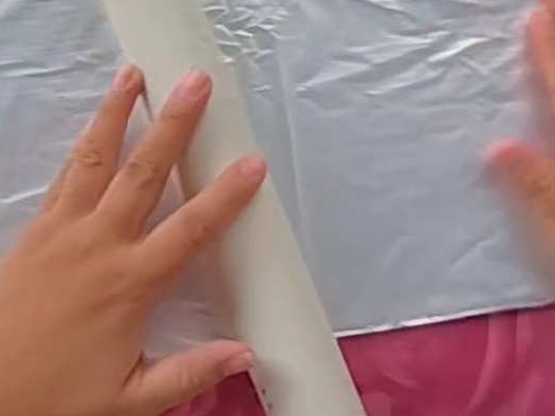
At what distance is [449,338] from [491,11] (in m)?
0.154

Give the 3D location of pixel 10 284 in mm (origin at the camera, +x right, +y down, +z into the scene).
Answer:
(-105, 30, 307)

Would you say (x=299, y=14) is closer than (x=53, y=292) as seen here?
No

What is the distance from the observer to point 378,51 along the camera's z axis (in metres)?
0.370

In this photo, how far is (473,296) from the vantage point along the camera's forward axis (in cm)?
37.8

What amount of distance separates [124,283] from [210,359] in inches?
1.74

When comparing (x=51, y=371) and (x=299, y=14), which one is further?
(x=299, y=14)

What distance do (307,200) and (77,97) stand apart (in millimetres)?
114

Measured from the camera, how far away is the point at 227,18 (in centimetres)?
36.0

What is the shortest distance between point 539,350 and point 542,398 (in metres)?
0.022

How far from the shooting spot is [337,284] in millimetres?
366

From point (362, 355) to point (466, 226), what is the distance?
0.249 ft

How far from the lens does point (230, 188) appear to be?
31.3cm

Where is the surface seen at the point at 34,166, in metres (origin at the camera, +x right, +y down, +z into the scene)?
(-0.110, -0.019, 0.350)

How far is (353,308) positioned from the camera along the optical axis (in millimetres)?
368

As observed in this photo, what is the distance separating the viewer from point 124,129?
1.070ft

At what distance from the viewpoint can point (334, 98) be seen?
36.7 cm

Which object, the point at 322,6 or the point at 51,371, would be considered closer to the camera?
the point at 51,371

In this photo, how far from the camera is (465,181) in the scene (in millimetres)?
375

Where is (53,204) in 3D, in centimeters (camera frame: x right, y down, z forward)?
(-9.3, -0.2, 32.1)
